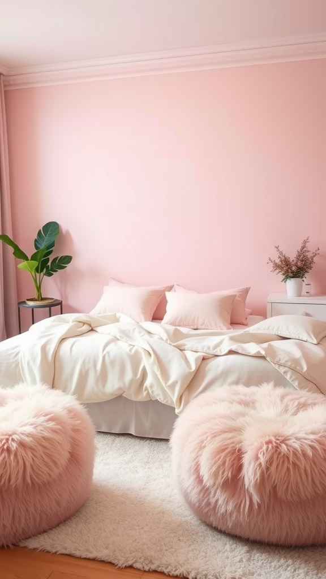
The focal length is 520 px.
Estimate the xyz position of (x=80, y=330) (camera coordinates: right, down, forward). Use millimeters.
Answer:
(-515, 256, 3277)

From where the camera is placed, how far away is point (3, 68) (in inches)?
194

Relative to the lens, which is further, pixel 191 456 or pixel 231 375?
pixel 231 375

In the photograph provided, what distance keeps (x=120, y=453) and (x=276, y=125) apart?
3050 millimetres

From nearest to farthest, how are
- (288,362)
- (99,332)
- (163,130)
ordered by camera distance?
(288,362) → (99,332) → (163,130)

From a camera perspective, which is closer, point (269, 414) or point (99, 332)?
point (269, 414)

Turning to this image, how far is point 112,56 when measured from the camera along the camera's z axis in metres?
4.65

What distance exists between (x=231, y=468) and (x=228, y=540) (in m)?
0.33

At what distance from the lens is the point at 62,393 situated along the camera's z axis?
243 cm

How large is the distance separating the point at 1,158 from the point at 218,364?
3.31 meters

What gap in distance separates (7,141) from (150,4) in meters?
2.19

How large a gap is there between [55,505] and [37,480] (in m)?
0.15

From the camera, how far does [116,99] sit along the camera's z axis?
482cm

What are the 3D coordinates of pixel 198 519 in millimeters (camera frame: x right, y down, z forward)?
(144, 926, 2105)

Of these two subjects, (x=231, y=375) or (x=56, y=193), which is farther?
(x=56, y=193)

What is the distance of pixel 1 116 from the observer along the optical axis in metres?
4.99

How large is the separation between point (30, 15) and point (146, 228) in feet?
6.40

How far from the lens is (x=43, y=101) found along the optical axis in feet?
16.6

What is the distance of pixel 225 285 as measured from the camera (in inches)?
185

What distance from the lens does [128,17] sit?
12.5 ft

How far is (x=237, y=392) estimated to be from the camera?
7.66 ft

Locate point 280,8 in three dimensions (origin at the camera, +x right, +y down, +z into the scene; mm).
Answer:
(828, -1980, 3695)

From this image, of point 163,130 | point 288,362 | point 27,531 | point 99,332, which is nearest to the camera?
point 27,531
